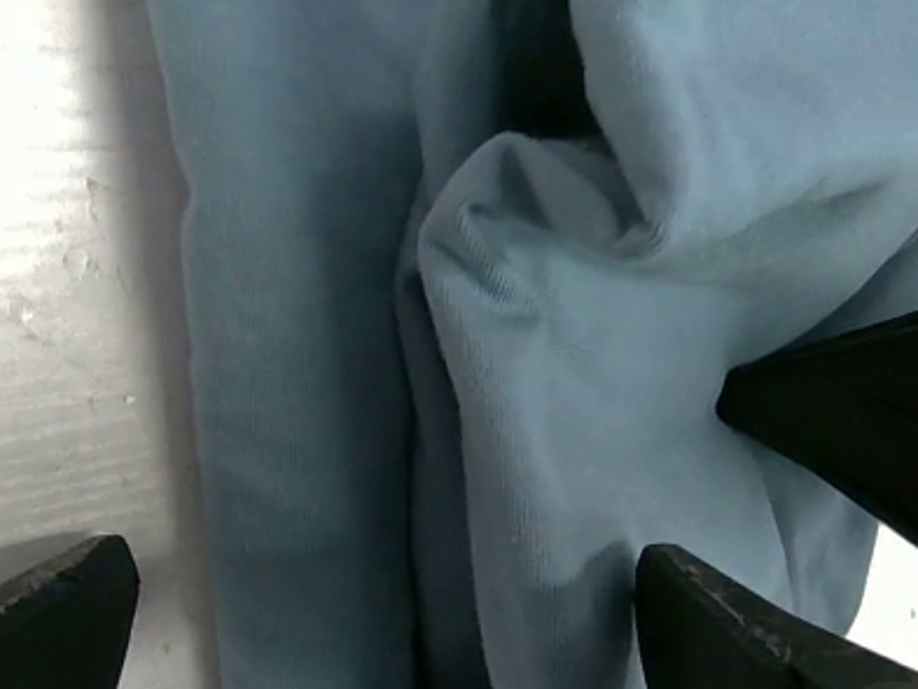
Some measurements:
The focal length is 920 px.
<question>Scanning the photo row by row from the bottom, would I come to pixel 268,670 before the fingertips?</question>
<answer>Yes.</answer>
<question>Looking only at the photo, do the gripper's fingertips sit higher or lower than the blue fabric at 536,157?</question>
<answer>In the photo, the gripper's fingertips appear lower than the blue fabric at 536,157.</answer>
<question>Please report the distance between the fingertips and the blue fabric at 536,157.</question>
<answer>That's about 0.068m.</answer>
